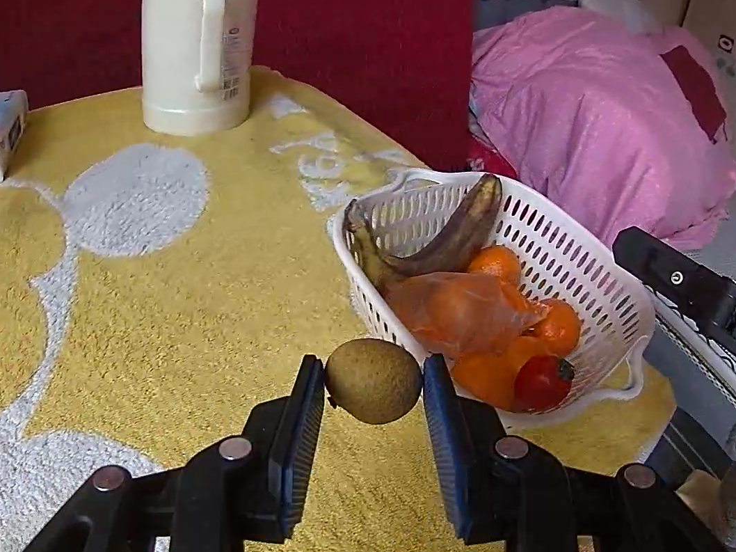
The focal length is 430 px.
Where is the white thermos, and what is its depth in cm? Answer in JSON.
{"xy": [200, 21], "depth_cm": 32.8}
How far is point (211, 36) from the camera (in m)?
0.320
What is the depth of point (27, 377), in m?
0.180
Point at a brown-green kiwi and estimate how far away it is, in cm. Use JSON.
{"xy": [374, 381], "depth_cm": 11.7}
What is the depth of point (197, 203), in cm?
32.1
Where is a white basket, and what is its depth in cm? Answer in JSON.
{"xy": [579, 258], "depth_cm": 26.7}
